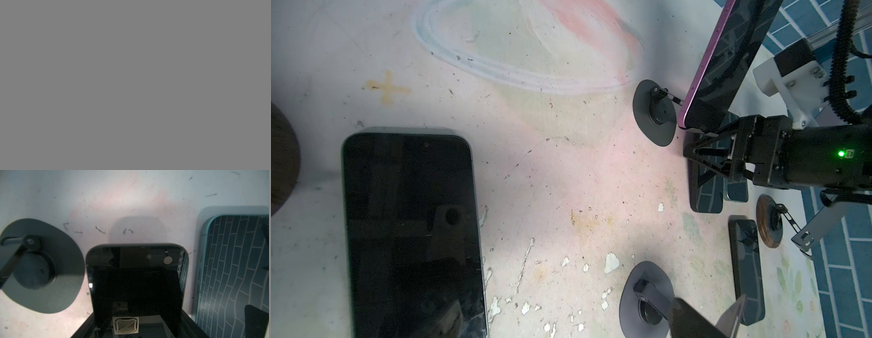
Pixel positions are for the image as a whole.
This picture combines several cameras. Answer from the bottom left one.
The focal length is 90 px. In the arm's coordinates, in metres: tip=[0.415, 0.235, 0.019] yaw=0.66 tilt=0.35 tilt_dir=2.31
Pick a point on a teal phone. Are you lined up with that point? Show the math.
Teal phone: at (235, 271)
Where the gripper would land: (135, 310)
Offset right in the image ≈ 0.088 m
Offset up in the image ≈ 0.040 m
Image right, in the arm's axes = (cos(yaw), sin(yaw)) = (cos(0.66), sin(0.66)) = (0.790, 0.613)
Image up, in the arm's axes = (-sin(yaw), cos(yaw)) = (-0.613, 0.790)
Move = offset right × image right + offset up × image up = 0.088 × (0.790, 0.613) + 0.040 × (-0.613, 0.790) = (0.045, 0.086) m
Target = tip + move = (0.415, 0.235) + (0.045, 0.086) = (0.460, 0.321) m
Distance to move = √(0.045² + 0.086²) = 0.097 m
Lined up (within 0.02 m)? 0.097 ≥ 0.02, so no
